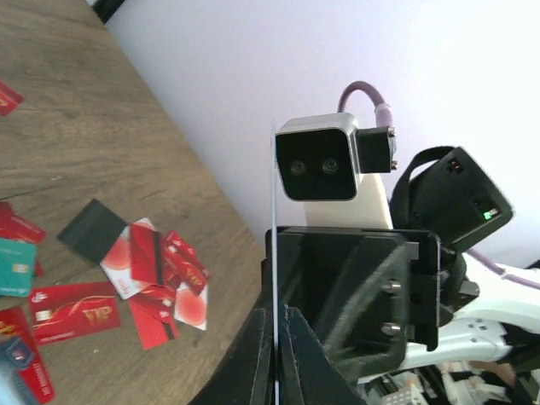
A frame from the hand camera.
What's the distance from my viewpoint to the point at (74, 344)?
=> around 12 in
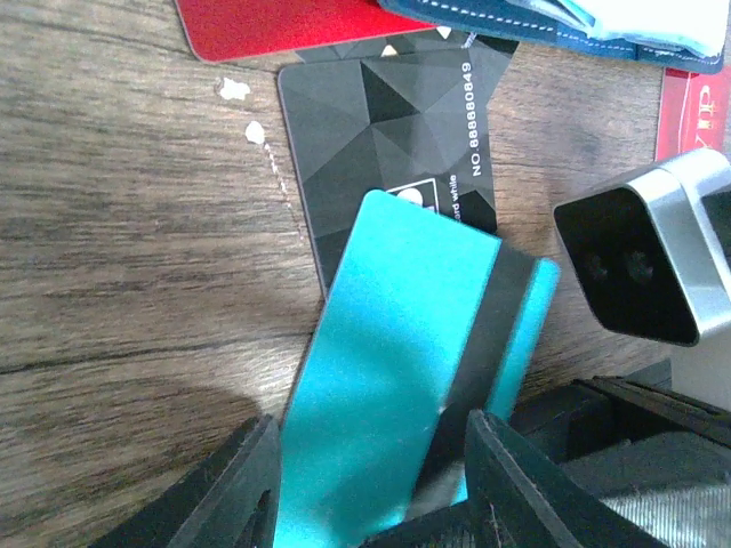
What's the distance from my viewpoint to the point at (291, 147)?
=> around 3 in
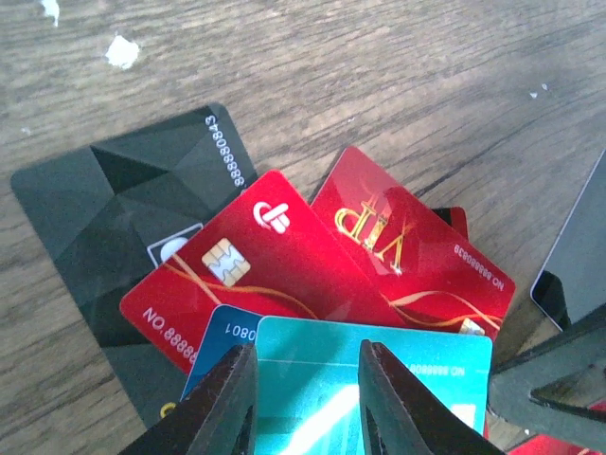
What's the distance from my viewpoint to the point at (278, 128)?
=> around 4 in
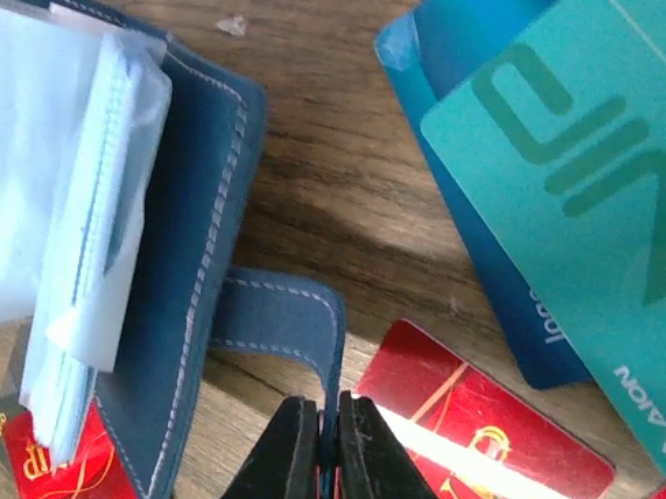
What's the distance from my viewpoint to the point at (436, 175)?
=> around 5 in
